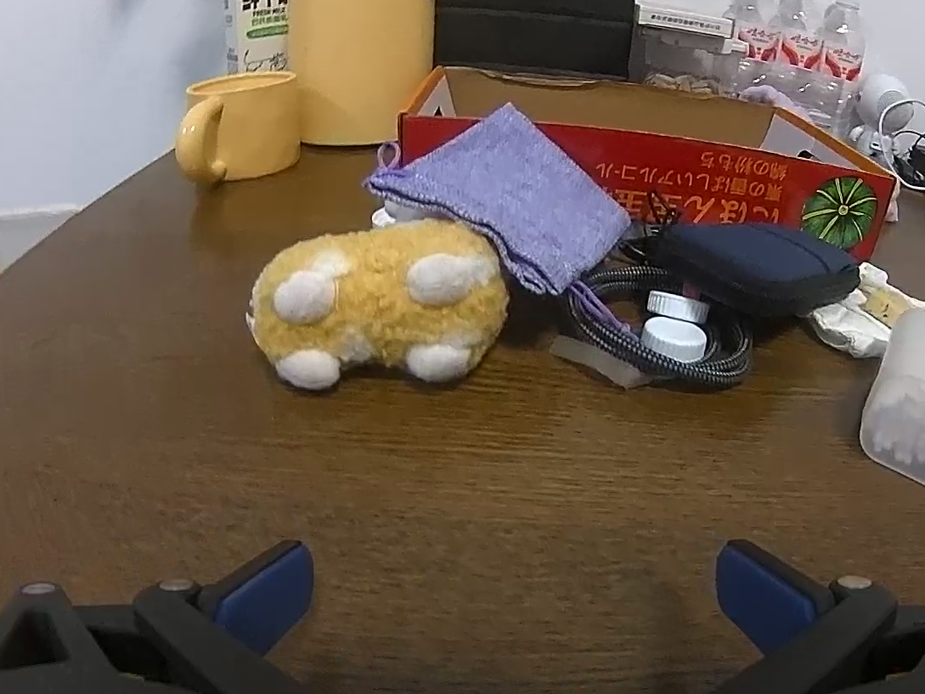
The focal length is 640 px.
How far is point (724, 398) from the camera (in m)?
0.257
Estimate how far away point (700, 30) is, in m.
0.550
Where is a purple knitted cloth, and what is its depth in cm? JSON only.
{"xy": [503, 181], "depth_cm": 29.9}
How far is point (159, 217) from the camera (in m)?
0.393
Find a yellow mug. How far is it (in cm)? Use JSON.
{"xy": [239, 131], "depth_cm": 42.9}
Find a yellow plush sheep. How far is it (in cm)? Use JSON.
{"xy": [414, 296], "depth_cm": 22.0}
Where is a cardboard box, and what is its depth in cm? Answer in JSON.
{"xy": [715, 157], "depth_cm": 35.2}
